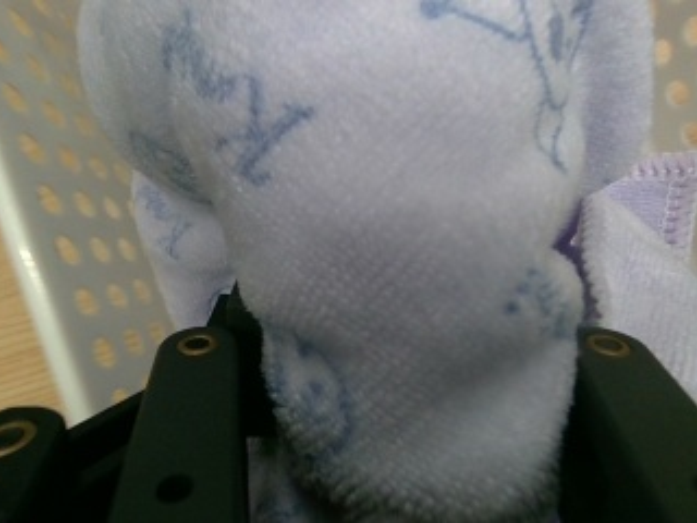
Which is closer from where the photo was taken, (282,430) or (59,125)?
(282,430)

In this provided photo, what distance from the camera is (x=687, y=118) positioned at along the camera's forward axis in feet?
0.540

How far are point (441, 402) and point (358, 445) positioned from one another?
1.4 cm

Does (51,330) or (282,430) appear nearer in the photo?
(282,430)

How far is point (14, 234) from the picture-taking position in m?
0.114

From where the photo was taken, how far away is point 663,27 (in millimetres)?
160

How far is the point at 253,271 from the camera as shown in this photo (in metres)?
0.067

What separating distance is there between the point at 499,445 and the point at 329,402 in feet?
0.082

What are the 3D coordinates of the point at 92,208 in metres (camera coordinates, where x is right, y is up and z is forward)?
(-0.082, 0.017, 0.147)

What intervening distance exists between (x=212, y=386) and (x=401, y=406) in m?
0.027

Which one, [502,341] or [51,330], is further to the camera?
[51,330]

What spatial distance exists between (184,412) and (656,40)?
187mm

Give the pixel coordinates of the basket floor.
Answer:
(68,251)

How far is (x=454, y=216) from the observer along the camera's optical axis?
61 mm

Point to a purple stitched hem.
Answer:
[682, 203]

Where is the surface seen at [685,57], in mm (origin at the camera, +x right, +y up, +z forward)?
(108, 66, 157)

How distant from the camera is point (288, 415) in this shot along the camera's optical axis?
7.1 centimetres

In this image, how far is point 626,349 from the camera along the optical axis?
79 millimetres

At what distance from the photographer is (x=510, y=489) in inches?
2.70
